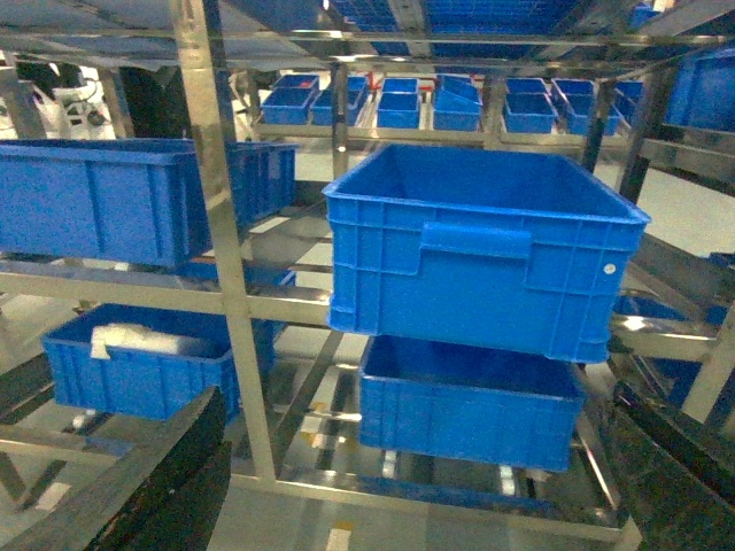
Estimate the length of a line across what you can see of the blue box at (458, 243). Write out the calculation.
Actual size ≈ 29.6 cm
Endpoints: (332, 227), (625, 266)
Size in pixels = √((625 − 332)² + (266 − 227)²) = 296 px
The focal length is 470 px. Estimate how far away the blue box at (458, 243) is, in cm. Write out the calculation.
Depth = focal length × actual size ÷ size in pixels = 470 × 29.6 ÷ 296 = 47.0 cm
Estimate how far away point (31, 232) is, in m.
0.734
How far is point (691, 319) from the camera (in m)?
0.661
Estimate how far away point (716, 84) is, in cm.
100.0
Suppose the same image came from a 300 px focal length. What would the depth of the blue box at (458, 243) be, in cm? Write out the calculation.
Depth = focal length × actual size ÷ size in pixels = 300 × 29.6 ÷ 296 = 30.0 cm
